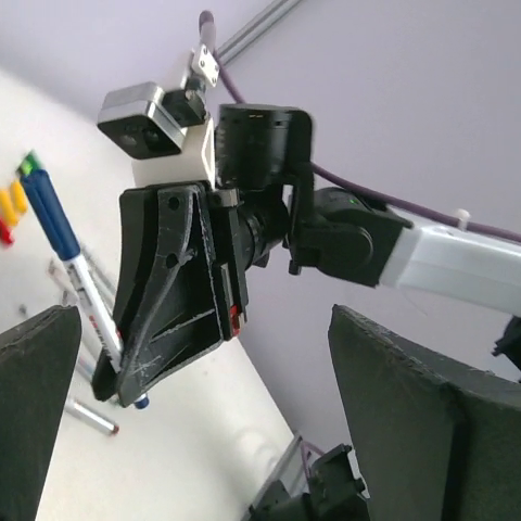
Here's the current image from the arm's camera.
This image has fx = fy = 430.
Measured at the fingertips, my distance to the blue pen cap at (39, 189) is 90 mm.
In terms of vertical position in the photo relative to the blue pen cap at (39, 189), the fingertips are further down.
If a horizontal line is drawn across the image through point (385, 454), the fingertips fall above it.
